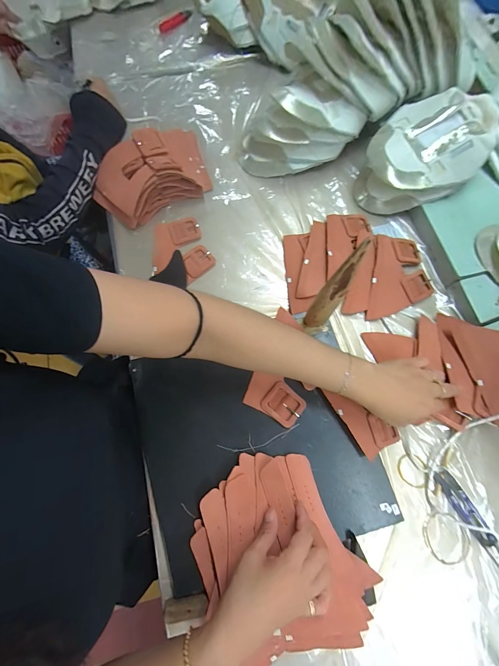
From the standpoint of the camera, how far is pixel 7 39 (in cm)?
87.8

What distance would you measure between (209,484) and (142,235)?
0.423 meters

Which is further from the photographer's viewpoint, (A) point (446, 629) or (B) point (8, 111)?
(B) point (8, 111)

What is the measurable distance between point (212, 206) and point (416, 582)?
0.640m

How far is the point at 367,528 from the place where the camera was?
1.227 feet

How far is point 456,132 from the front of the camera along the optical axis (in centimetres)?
46.1

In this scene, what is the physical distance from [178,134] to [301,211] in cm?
29.1

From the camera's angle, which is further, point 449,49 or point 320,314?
point 449,49

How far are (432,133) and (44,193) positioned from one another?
0.642 meters

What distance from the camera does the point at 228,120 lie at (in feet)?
1.965

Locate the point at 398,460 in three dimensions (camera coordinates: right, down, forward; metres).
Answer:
(0.212, 0.180, 0.418)

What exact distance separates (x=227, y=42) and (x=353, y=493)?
0.889m

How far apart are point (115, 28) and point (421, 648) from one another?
122.1 centimetres

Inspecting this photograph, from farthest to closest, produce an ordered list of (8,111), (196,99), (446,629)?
(8,111)
(196,99)
(446,629)

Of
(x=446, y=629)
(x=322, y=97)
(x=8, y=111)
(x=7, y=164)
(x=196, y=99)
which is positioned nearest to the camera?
(x=446, y=629)

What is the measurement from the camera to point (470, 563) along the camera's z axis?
14.76 inches

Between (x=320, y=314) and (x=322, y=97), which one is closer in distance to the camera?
(x=320, y=314)

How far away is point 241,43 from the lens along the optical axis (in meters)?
0.636

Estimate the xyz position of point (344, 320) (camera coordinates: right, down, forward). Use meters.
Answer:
(0.154, -0.020, 0.478)

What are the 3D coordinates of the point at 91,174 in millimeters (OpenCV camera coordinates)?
(-289, -289, 538)

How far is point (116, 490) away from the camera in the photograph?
0.390 meters

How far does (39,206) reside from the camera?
0.487 m

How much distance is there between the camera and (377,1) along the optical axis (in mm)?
479
